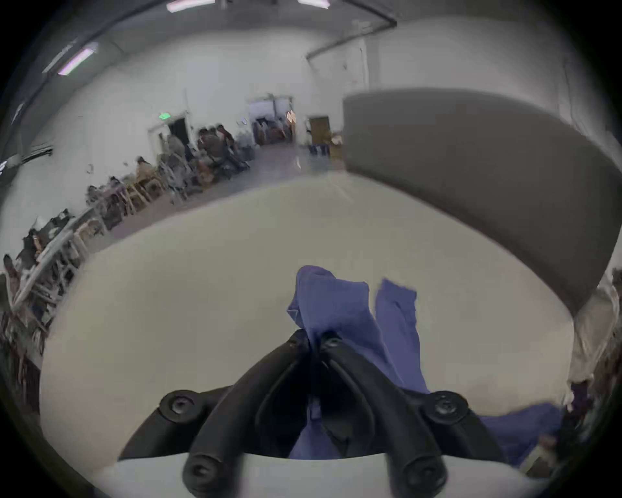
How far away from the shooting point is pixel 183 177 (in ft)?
8.574

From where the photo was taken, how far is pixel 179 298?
0.407 m

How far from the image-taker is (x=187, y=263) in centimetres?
52.7

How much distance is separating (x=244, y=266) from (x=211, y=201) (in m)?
2.627

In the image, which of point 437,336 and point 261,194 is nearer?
point 437,336

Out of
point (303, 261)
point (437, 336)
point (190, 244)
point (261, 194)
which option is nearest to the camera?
point (437, 336)

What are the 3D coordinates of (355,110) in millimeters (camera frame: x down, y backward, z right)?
(-792, -838, 249)

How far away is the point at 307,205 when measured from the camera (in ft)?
2.569

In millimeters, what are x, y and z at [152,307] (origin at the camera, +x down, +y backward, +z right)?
(163, -375, -446)

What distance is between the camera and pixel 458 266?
0.419 m

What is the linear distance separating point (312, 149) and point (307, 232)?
5.343 metres

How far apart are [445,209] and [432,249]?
11.30 inches

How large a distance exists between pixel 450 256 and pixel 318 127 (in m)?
5.381

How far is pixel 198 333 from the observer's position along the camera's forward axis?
0.327 m

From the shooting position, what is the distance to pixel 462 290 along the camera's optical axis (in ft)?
1.163

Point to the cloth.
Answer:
[313, 337]

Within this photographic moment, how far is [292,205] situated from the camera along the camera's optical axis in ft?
2.629

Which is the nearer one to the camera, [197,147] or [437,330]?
[437,330]
